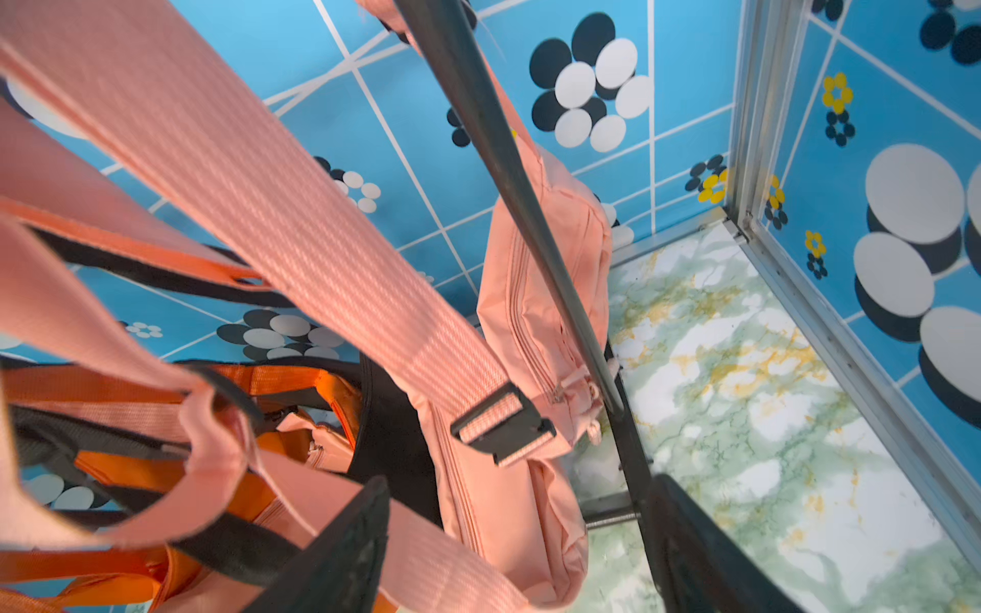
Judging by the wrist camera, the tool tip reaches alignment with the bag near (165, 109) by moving up.
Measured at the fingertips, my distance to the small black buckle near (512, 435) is 4.4 inches.
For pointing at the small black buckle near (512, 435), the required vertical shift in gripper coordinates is down.
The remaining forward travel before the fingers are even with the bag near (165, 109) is 1.3 inches.
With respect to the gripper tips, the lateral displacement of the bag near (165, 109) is 3.4 inches left.
